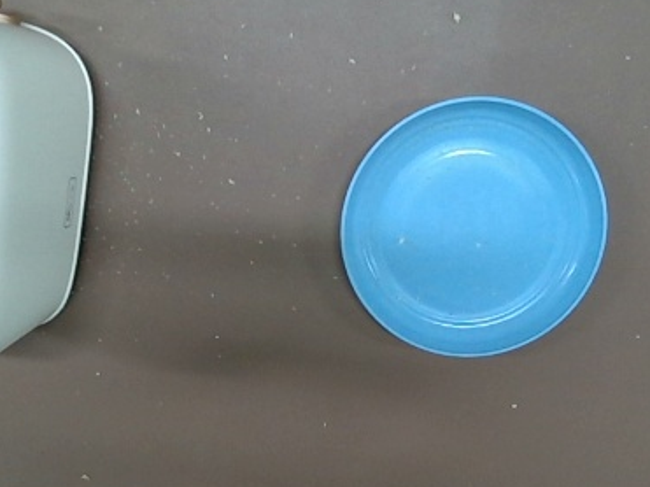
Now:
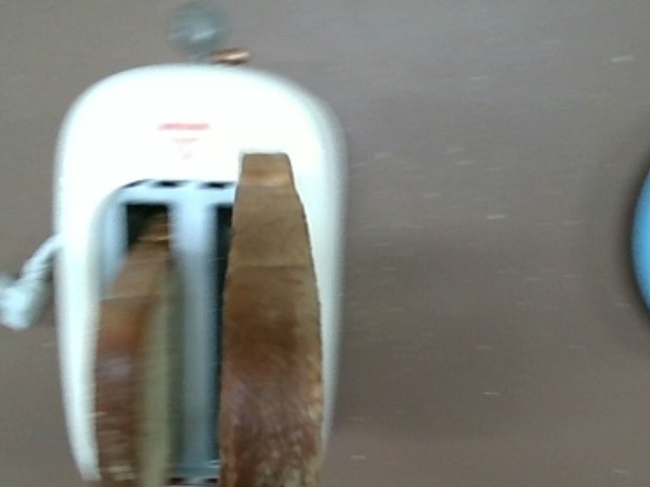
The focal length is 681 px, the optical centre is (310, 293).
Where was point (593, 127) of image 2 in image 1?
[323, 116]
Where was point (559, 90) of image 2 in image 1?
[297, 79]
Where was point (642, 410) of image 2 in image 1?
[347, 373]
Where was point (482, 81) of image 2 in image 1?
[230, 60]
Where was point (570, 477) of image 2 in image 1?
[280, 421]
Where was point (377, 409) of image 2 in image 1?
[118, 334]
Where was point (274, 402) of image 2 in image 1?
moved
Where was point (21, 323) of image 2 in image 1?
out of view
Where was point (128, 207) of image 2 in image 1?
out of view
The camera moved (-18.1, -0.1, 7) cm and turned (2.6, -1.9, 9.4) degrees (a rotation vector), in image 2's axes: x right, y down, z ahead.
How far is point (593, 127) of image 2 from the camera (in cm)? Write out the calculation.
Same point in image 1: (323, 116)
Lens distortion: small
Without the rotation = (323, 116) rotated by (-2.6, 1.9, -9.4) degrees = (319, 147)
Parallax in x = 319 - 593 = -274 px
Pixels from centre = 319 - 310 = 9 px
Depth = (focal length * move right - pixels from centre * move ahead) / parallax = (681 * (-18.1) - 9 * 7) / (-274) = (-12326.1 - 63) / (-274) = -12389.1 / (-274) = 45.2 cm
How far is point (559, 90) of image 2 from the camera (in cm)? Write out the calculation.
Same point in image 1: (297, 79)
Lens distortion: small
Without the rotation = (297, 79) rotated by (-2.6, 1.9, -9.4) degrees = (288, 116)
Parallax in x = 288 - 559 = -271 px
Pixels from centre = 288 - 310 = -22 px
Depth = (focal length * move right - pixels from centre * move ahead) / parallax = (681 * (-18.1) - (-22) * 7) / (-271) = (-12326.1 - (-154)) / (-271) = -12172.1 / (-271) = 44.9 cm
